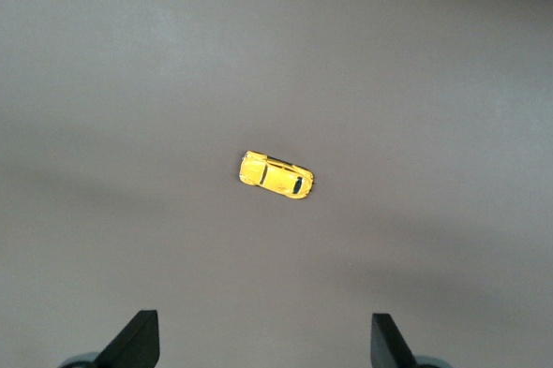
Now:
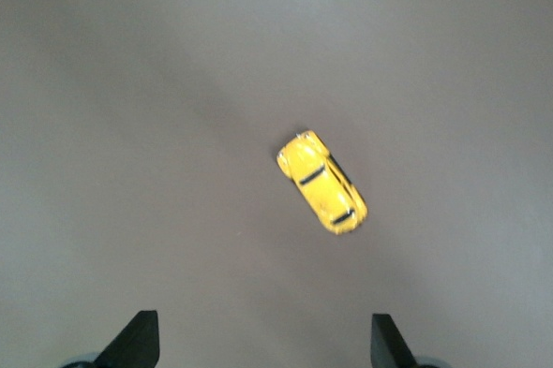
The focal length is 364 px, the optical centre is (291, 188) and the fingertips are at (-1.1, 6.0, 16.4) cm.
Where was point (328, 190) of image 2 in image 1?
[278, 176]
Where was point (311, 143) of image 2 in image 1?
[252, 158]
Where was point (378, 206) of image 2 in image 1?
[316, 166]
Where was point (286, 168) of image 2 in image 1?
[248, 181]
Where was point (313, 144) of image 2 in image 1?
[254, 157]
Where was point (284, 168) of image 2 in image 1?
[247, 181]
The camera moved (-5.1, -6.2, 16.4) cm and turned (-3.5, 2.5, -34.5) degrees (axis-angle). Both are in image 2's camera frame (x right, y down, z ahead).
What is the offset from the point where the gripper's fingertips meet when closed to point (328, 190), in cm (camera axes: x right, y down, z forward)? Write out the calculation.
Match in image 1: (278, 176)
Lens distortion: small
Without the rotation = (278, 176) rotated by (3.5, -2.5, 34.5) degrees = (279, 145)
Shift in x = 279 - 328 = -49 px
Pixels from centre = 279 - 291 = -12 px
Depth = (focal length · move right - pixels from centre · move ahead) / shift = (364 · (-5.1) - (-12) · 16.4) / (-49) = (-1856.4 - (-196.8)) / (-49) = -1659.6 / (-49) = 33.9 cm
Right of the camera = (x - centre x) · depth / focal length = (328 - 291) · 33.9 / 364 = 3.4 cm
Down from the camera = (y - centre y) · depth / focal length = (190 - 188) · 33.9 / 364 = 0.2 cm
Offset = (right, down, depth) - fingertips = (3.4, 0.2, 33.9) - (-1.1, 6.0, 16.4) = (4.5, -5.8, 17.5) cm
Between the fingers? no
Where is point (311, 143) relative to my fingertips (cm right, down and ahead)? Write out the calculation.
Match in image 1: (252, 158)
Lens distortion: small
Without the rotation = (252, 158) rotated by (3.5, -2.5, 34.5) degrees = (267, 115)
Shift in x = 267 - 311 = -44 px
Pixels from centre = 267 - 291 = -24 px
Depth = (focal length · move right - pixels from centre · move ahead) / shift = (364 · (-5.1) - (-24) · 16.4) / (-44) = (-1856.4 - (-393.6)) / (-44) = -1462.8 / (-44) = 33.2 cm
Right of the camera = (x - centre x) · depth / focal length = (311 - 291) · 33.2 / 364 = 1.8 cm
Down from the camera = (y - centre y) · depth / focal length = (143 - 188) · 33.2 / 364 = -4.1 cm
Offset = (right, down, depth) - fingertips = (1.8, -4.1, 33.2) - (-1.1, 6.0, 16.4) = (2.9, -10.1, 16.8) cm
Between the fingers? no
